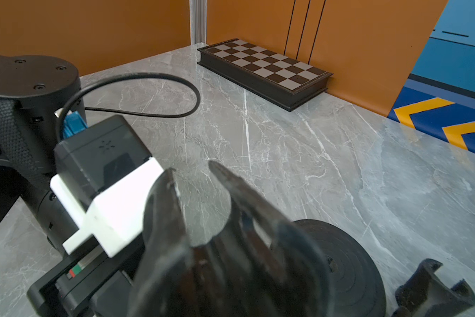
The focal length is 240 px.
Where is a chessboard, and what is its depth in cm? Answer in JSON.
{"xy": [287, 81], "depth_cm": 51.6}
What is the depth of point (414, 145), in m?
0.419
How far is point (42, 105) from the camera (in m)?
0.141
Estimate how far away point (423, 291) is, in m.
0.206
